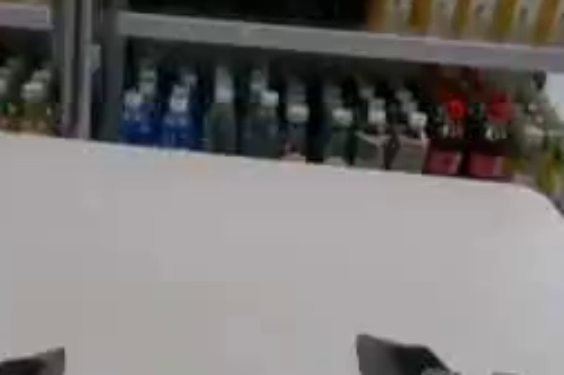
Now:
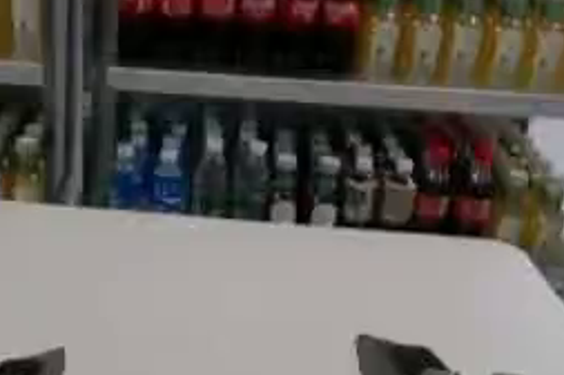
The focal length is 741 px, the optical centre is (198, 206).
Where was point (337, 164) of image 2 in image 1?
[349, 117]
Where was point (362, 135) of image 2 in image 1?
[374, 88]
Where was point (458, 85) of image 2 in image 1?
[475, 38]
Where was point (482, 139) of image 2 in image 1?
[497, 95]
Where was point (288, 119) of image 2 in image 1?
[300, 70]
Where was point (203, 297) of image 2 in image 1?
[214, 235]
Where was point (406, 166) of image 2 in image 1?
[419, 120]
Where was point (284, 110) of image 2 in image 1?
[296, 61]
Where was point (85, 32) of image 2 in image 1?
out of view
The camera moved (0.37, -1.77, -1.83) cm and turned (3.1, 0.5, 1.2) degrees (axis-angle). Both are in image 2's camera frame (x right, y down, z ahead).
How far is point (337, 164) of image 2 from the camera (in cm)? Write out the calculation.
Match in image 1: (349, 117)
Lens distortion: small
Corrected for the turn = (349, 117) rotated by (-3.1, -0.5, -1.2) degrees = (340, 155)
Disparity in y = 155 − 164 = -9 px, too small to triangulate
Depth ≈ 135.9 cm
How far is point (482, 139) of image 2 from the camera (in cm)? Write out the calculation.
Match in image 1: (497, 95)
Lens distortion: small
Corrected for the turn = (497, 95) rotated by (-3.1, -0.5, -1.2) degrees = (486, 130)
Disparity in y = 130 − 139 = -9 px, too small to triangulate
Depth ≈ 142.5 cm
